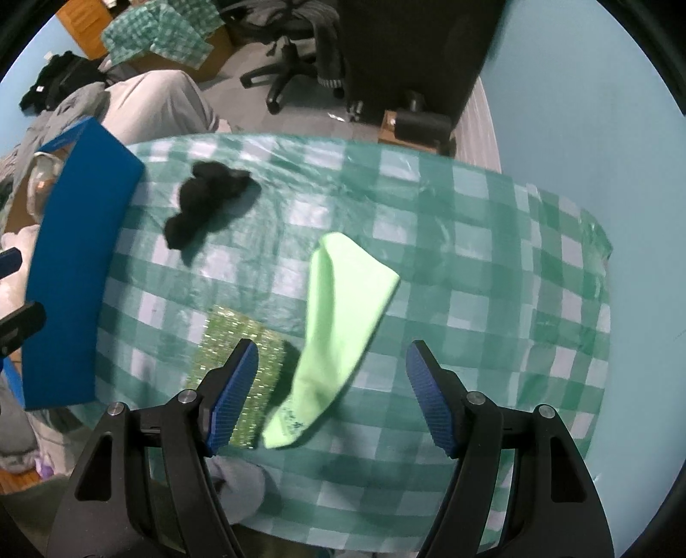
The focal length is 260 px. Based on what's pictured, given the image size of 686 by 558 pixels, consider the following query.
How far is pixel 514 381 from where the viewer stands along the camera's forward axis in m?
0.18

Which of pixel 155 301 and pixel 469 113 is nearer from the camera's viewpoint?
pixel 155 301

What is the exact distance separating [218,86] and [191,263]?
1737 mm

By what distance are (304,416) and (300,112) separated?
1.36 meters

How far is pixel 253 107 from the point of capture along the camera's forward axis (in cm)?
118.8

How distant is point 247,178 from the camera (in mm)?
224

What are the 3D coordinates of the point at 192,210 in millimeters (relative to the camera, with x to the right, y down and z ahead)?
(-127, -61, 212)

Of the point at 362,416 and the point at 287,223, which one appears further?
the point at 287,223

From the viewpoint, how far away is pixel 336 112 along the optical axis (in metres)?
1.14

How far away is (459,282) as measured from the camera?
20.8 centimetres

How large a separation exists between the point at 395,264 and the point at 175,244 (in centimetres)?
20.2

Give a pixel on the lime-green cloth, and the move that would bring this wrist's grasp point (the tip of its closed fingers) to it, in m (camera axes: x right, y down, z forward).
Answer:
(343,318), offset (0.008, -0.006, 0.074)

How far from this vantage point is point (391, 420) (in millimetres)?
191

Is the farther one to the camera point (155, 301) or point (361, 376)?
point (155, 301)

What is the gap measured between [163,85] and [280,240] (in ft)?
3.84

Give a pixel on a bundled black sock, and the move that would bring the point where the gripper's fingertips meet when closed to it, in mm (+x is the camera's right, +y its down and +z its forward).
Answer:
[206,202], offset (-113, -104, 82)

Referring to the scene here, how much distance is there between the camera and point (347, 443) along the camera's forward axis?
0.19 m

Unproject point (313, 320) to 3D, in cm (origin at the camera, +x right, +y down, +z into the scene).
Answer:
(-1.3, 3.0, 18.5)

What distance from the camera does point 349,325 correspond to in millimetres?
202
